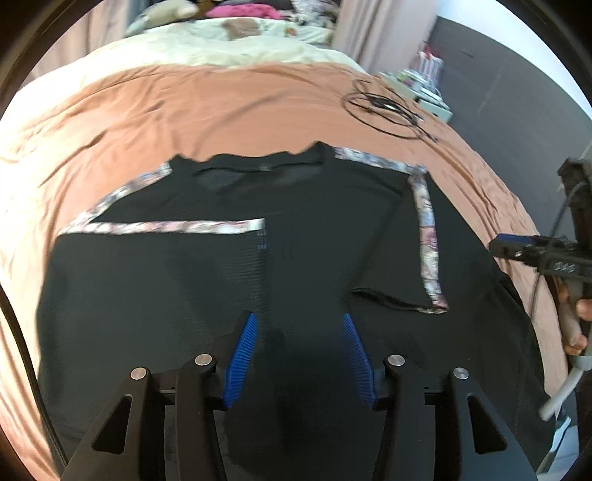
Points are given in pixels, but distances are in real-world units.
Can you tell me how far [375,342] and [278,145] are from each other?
0.276 meters

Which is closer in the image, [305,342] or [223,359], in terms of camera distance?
[223,359]

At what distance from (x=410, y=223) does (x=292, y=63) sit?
56.3cm

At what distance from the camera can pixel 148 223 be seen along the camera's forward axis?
0.176 m

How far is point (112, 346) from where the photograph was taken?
111 mm

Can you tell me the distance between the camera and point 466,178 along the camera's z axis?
361mm

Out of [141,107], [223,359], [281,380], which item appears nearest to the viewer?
[223,359]

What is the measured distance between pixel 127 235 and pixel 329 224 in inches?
7.55

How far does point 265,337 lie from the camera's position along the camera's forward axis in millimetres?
149

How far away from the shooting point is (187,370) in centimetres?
6.5

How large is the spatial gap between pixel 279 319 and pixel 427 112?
78.4 centimetres

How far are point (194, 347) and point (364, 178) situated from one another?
0.261 metres

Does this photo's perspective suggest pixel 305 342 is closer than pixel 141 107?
Yes

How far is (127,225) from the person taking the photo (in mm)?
170

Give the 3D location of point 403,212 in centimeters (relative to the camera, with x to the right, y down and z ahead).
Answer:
(12.6, -5.0, 24.6)

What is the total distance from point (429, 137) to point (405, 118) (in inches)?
3.08

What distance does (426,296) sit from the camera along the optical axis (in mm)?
188

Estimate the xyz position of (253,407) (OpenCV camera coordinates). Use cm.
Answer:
(-2.8, 9.8, 12.1)

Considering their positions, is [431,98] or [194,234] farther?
[431,98]

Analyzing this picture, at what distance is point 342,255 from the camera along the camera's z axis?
7.86 inches

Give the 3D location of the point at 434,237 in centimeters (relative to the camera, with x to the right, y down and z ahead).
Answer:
(16.3, -2.1, 23.4)

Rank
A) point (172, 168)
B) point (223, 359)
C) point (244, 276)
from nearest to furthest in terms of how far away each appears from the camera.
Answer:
1. point (223, 359)
2. point (244, 276)
3. point (172, 168)

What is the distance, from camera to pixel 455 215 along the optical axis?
0.268 metres
